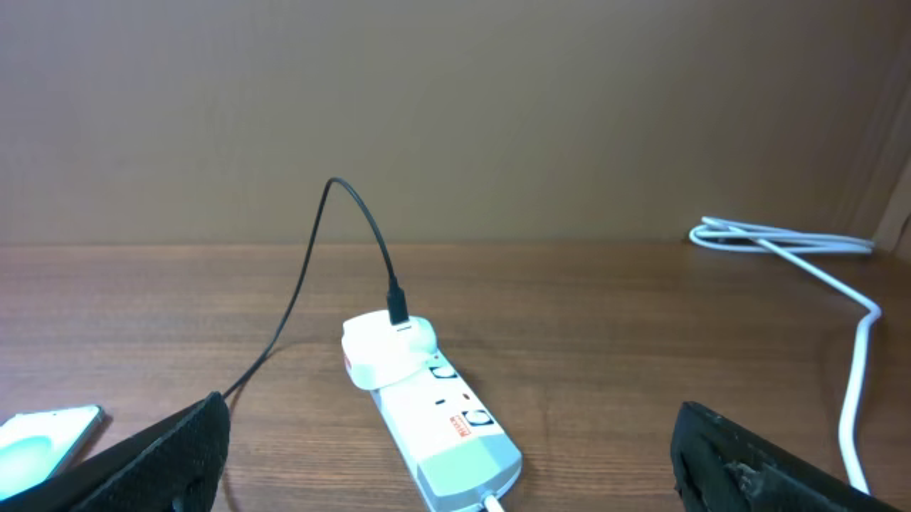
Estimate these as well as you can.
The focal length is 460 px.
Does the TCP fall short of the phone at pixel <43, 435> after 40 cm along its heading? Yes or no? No.
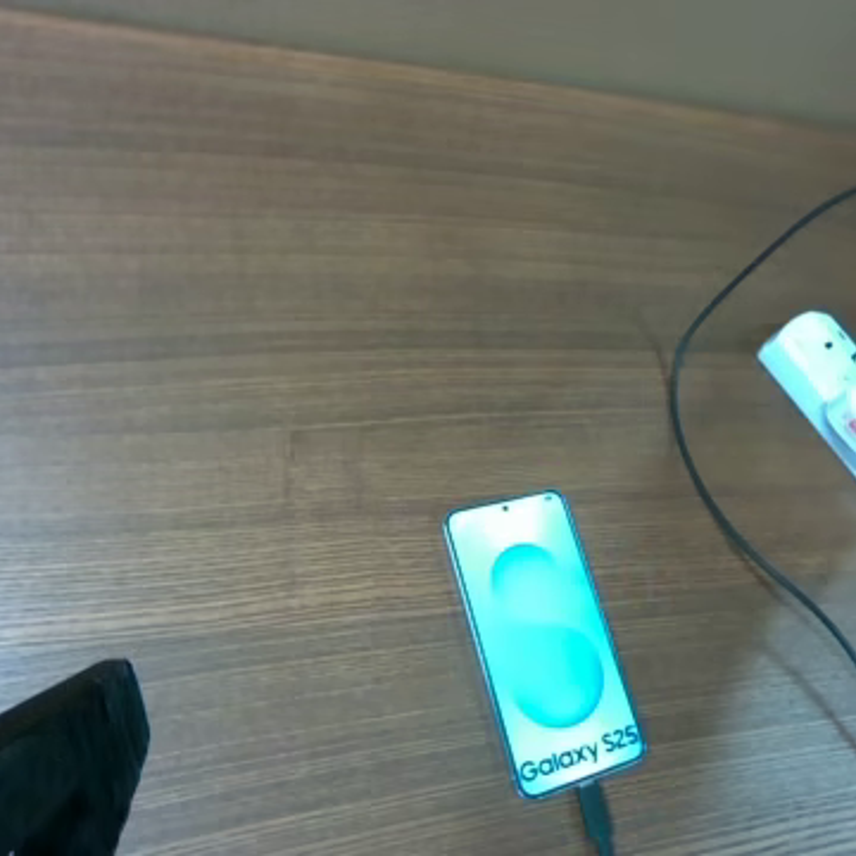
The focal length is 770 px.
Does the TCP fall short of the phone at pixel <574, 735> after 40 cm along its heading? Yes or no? No.
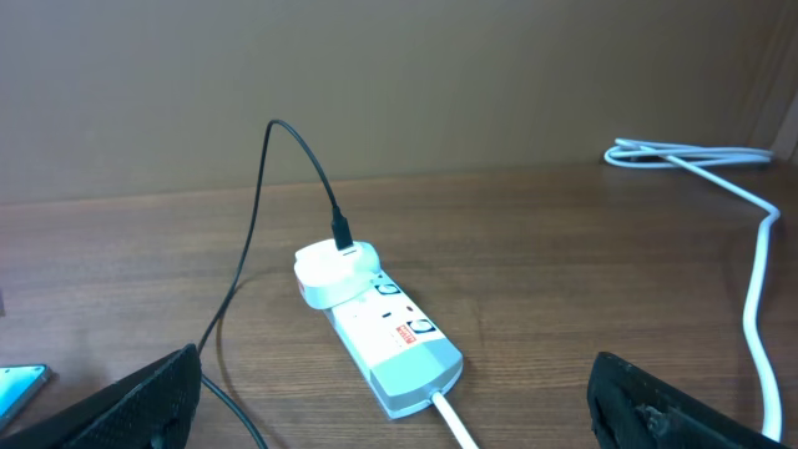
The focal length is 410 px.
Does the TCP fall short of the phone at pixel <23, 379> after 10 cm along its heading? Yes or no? Yes.
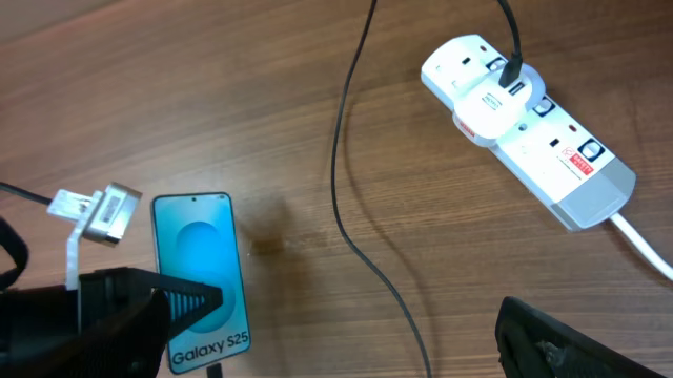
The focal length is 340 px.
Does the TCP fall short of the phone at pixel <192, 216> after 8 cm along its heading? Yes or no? Yes.
